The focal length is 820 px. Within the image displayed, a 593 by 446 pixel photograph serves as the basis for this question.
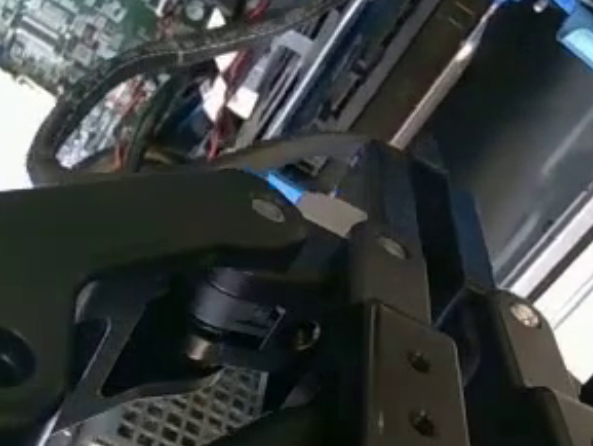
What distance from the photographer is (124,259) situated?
9.3 cm

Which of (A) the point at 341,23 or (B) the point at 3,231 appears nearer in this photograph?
(B) the point at 3,231

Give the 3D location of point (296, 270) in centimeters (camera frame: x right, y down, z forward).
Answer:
(0.0, 0.7, 11.5)

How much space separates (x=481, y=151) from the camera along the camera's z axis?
0.267m

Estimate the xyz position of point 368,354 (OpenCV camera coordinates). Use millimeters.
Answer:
(8, 15, 92)

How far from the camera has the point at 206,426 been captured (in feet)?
0.865

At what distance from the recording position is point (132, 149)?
0.285 metres

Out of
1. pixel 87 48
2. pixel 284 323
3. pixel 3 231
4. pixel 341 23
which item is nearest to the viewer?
pixel 3 231

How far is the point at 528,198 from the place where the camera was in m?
0.220

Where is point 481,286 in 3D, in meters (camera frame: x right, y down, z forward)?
(0.031, 0.011, 0.133)

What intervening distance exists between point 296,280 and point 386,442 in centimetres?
3.8

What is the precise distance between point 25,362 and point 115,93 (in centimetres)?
27.4

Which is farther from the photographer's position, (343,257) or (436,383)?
(343,257)

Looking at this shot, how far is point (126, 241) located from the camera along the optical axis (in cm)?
9.6

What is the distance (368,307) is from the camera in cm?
10.2

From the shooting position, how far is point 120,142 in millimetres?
292

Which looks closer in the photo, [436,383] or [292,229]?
[436,383]

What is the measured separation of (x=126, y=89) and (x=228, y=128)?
69mm

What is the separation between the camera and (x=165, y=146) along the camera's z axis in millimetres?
305

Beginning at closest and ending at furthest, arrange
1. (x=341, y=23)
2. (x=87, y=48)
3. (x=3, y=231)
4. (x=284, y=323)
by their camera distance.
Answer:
(x=3, y=231), (x=284, y=323), (x=341, y=23), (x=87, y=48)

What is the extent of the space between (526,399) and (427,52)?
0.340ft

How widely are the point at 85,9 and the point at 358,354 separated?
266 millimetres

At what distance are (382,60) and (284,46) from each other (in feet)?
0.206
